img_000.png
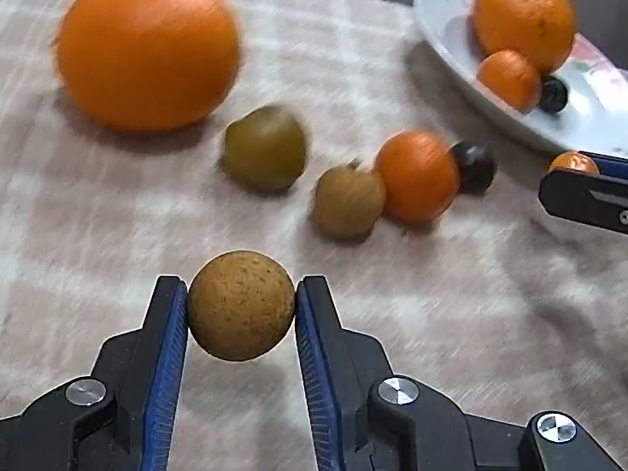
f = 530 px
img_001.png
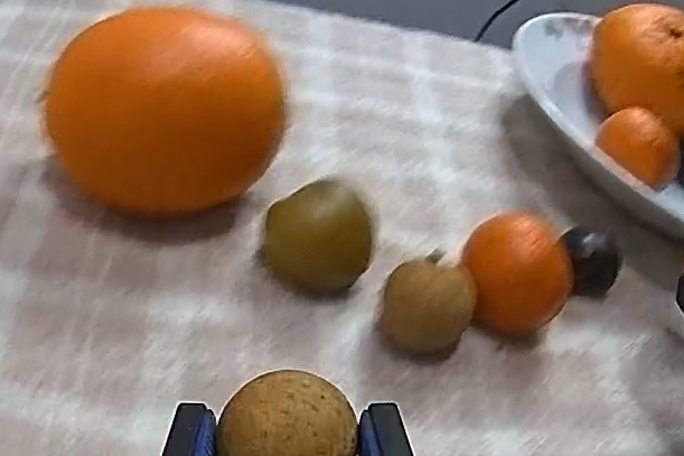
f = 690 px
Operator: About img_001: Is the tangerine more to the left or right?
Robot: Left.
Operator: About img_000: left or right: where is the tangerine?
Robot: Left.
